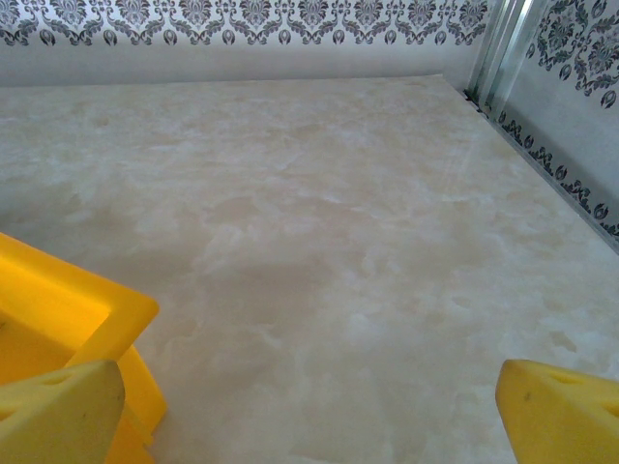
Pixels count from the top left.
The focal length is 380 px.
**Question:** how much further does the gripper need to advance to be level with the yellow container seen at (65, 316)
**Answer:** The yellow container seen at (65, 316): 4.8 cm.

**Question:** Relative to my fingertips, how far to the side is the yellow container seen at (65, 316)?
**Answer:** From here, 9.3 cm to the left.

